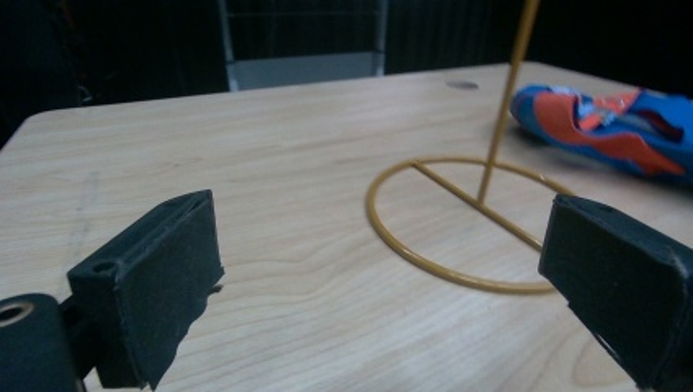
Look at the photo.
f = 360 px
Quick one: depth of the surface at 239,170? 298 mm
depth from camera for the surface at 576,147 314 mm
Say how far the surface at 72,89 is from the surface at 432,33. 2076 mm
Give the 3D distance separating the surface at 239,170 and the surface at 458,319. 208 mm
